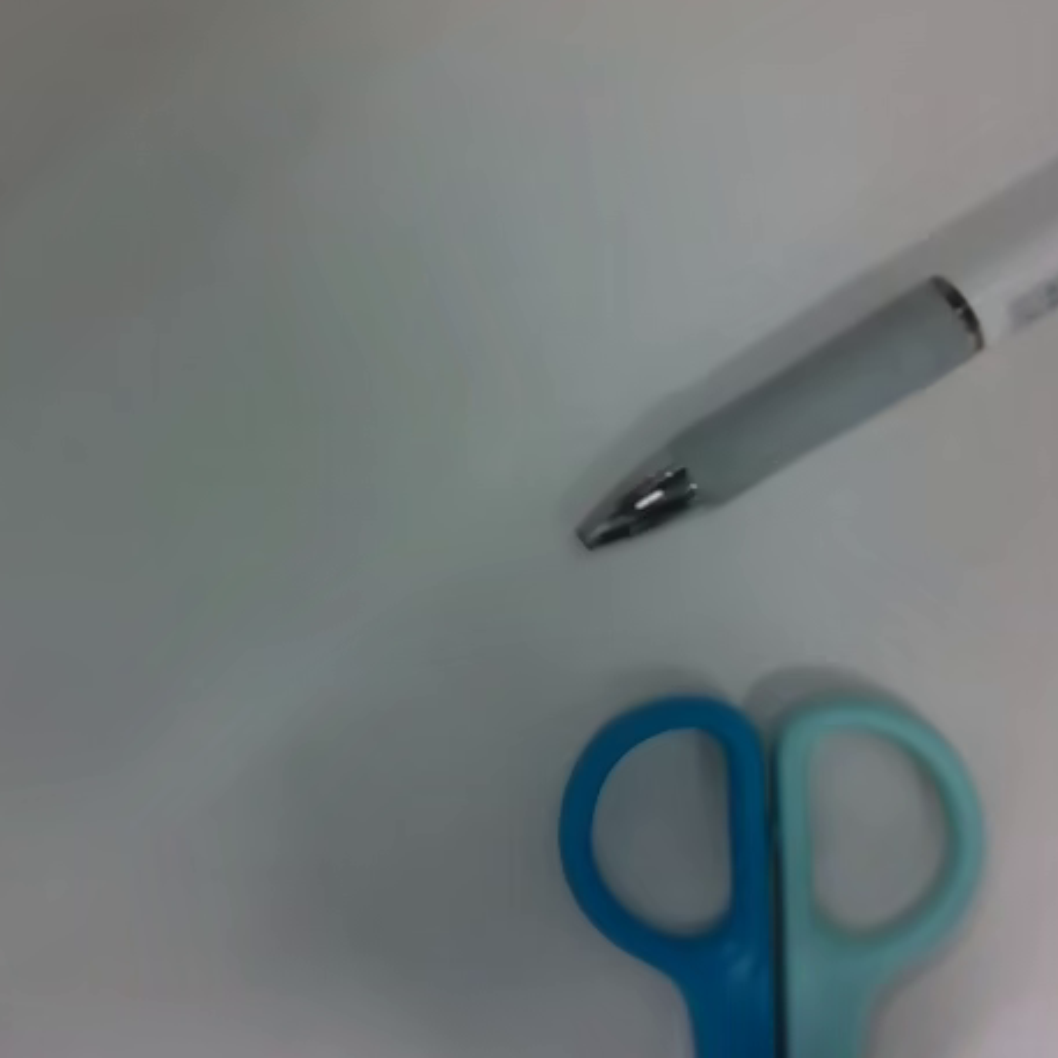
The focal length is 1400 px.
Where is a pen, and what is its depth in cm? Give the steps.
Pixel: (934, 327)
Edge pixels: (851, 326), (896, 402)
Apparent size = sqrt((896 - 851)**2 + (402 - 326)**2) = 88 px
Real size ~ 1.1 cm
Distance from the camera = focal length * real size / apparent size = 1400 * 1.1 / 88 = 17.5 cm
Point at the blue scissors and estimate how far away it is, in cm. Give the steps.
Pixel: (832, 971)
Edge pixels: (568, 877), (978, 877)
Apparent size = 978 - 568 = 410 px
Real size ~ 5.2 cm
Distance from the camera = focal length * real size / apparent size = 1400 * 5.2 / 410 = 17.8 cm
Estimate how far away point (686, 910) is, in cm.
18.4
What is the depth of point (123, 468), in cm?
19.4
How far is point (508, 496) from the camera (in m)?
0.189
